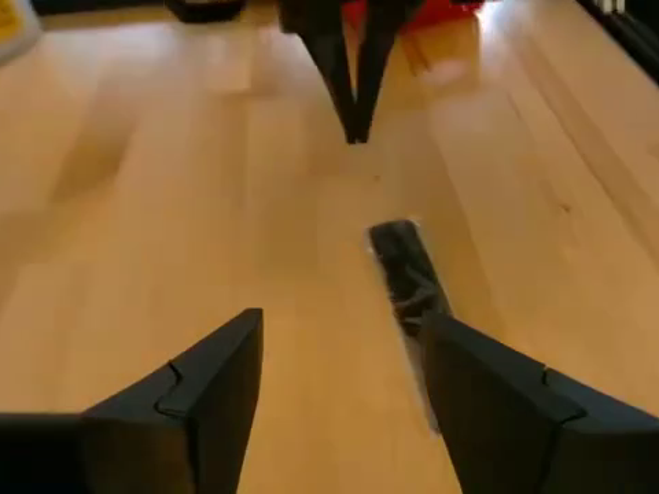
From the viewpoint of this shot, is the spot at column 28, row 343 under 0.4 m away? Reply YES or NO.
YES.

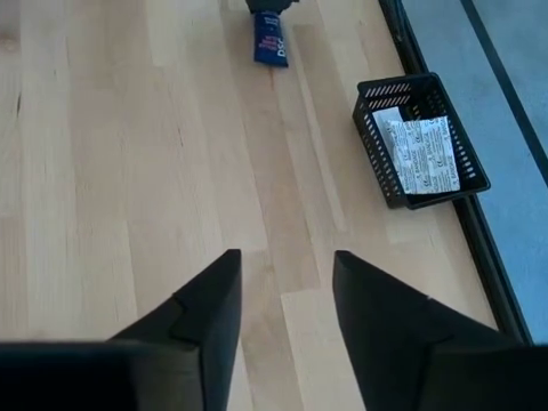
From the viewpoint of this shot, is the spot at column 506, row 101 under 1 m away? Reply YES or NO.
NO.

